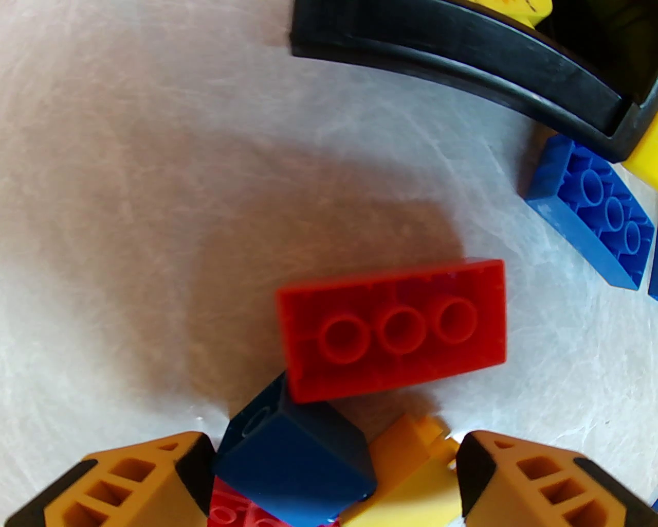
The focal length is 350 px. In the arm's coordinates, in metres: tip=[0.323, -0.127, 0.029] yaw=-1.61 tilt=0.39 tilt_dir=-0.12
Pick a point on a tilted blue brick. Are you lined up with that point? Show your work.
Tilted blue brick: at (292, 463)
Where the gripper would land: (308, 434)
Offset right in the image ≈ -0.005 m
Offset up in the image ≈ -0.004 m
Image right, in the arm's axes = (cos(yaw), sin(yaw)) = (cos(-1.61), sin(-1.61)) = (-0.039, -0.999)
Image up, in the arm's axes = (-sin(yaw), cos(yaw)) = (0.999, -0.039)
Move = offset right · image right + offset up · image up = -0.005 · (-0.039, -0.999) + (-0.004) · (0.999, -0.039) = (-0.004, 0.005) m
Target = tip + move = (0.323, -0.127) + (-0.004, 0.005) = (0.319, -0.122) m
Length of the move = √((-0.004)² + 0.005²) = 0.006 m
Lined up (within 0.02 m)? 0.006 < 0.02, so yes
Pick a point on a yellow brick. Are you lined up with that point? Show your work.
Yellow brick: at (411, 463)
Where the gripper would land: (308, 434)
Offset right in the image ≈ 0.030 m
Offset up in the image ≈ -0.010 m
Image right, in the arm's axes = (cos(yaw), sin(yaw)) = (cos(-1.61), sin(-1.61)) = (-0.039, -0.999)
Image up, in the arm's axes = (-sin(yaw), cos(yaw)) = (0.999, -0.039)
Move = offset right · image right + offset up · image up = 0.030 · (-0.039, -0.999) + (-0.010) · (0.999, -0.039) = (-0.011, -0.030) m
Target = tip + move = (0.323, -0.127) + (-0.011, -0.030) = (0.312, -0.157) m
Length of the move = √((-0.011)² + (-0.030)²) = 0.032 m
Lined up (within 0.02 m)? 0.032 ≥ 0.02, so no
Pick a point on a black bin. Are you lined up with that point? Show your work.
Black bin: at (462, 47)
Where the gripper would land: (308, 434)
Offset right in the image ≈ 0.039 m
Offset up in the image ≈ 0.108 m
Image right, in the arm's axes = (cos(yaw), sin(yaw)) = (cos(-1.61), sin(-1.61)) = (-0.039, -0.999)
Image up, in the arm's axes = (-sin(yaw), cos(yaw)) = (0.999, -0.039)
Move = offset right · image right + offset up · image up = 0.039 · (-0.039, -0.999) + 0.108 · (0.999, -0.039) = (0.106, -0.043) m
Target = tip + move = (0.323, -0.127) + (0.106, -0.043) = (0.429, -0.170) m
Length of the move = √(0.106² + (-0.043)²) = 0.114 m
Lined up (within 0.02 m)? 0.114 ≥ 0.02, so no
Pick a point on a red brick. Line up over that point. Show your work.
Red brick: at (393, 329)
Where the gripper would land: (308, 434)
Offset right in the image ≈ 0.024 m
Offset up in the image ≈ 0.031 m
Image right, in the arm's axes = (cos(yaw), sin(yaw)) = (cos(-1.61), sin(-1.61)) = (-0.039, -0.999)
Image up, in the arm's axes = (-sin(yaw), cos(yaw)) = (0.999, -0.039)
Move = offset right · image right + offset up · image up = 0.024 · (-0.039, -0.999) + 0.031 · (0.999, -0.039) = (0.030, -0.025) m
Target = tip + move = (0.323, -0.127) + (0.030, -0.025) = (0.353, -0.152) m
Length of the move = √(0.030² + (-0.025)²) = 0.039 m
Lined up already (within 0.02 m)? 0.039 ≥ 0.02, so no
